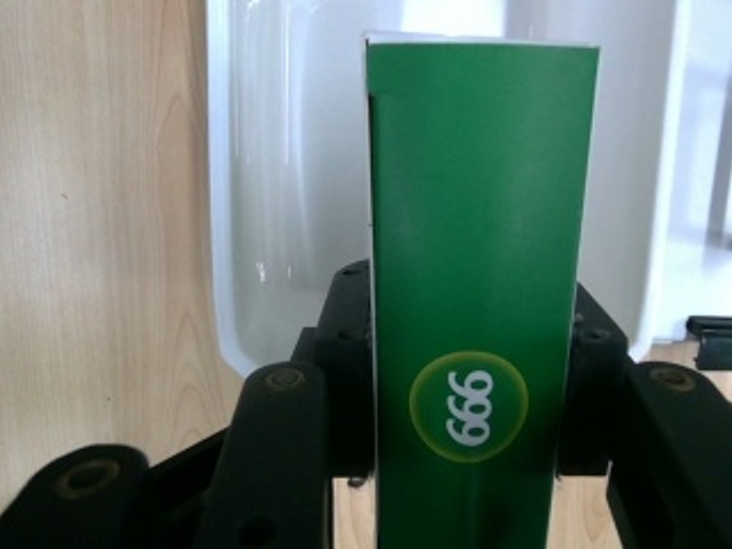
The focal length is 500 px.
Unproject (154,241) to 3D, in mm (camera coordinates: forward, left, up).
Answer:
(304, 124, 20)

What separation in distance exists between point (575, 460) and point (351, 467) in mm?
37

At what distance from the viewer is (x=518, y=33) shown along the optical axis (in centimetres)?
29.4

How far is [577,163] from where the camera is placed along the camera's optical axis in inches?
2.47

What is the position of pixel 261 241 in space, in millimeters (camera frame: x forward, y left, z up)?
(307, 62, 20)

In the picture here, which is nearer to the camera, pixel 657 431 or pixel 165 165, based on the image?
pixel 657 431

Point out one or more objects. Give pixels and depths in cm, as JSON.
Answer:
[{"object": "tall green box", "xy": [479, 229], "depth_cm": 6.6}]

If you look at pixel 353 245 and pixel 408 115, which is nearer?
pixel 408 115

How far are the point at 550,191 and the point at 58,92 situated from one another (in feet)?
1.009

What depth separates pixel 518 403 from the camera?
0.073 m

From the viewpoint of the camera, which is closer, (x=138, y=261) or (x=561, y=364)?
(x=561, y=364)

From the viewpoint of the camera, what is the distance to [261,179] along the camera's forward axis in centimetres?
30.0

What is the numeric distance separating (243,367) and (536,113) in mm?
154

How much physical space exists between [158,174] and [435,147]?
0.270 metres

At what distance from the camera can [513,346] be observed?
0.230 ft

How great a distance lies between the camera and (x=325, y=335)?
0.266 ft

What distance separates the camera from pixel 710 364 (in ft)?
0.996

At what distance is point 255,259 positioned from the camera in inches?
12.14
